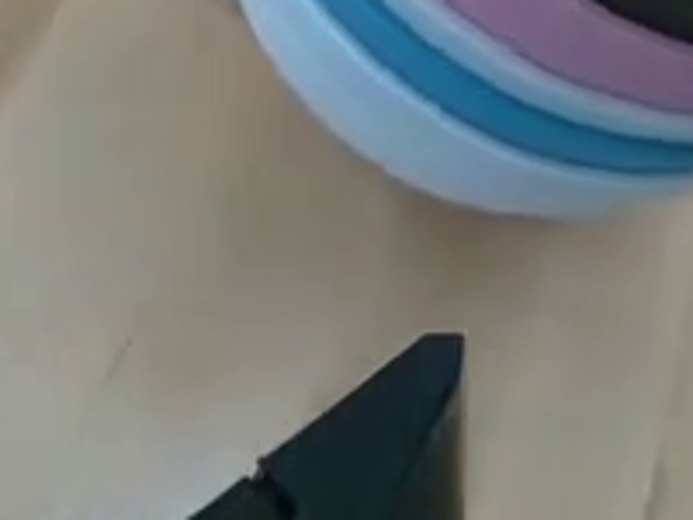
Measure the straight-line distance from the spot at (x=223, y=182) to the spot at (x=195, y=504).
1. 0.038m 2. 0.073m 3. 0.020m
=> 2.
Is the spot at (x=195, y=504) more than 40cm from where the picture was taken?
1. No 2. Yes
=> 1.
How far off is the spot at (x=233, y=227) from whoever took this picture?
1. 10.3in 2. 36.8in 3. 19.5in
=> 1.
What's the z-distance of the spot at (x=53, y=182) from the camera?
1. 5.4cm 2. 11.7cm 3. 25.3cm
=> 3.
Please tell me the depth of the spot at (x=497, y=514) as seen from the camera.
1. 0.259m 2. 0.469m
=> 1.
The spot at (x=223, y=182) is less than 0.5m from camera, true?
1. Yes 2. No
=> 1.
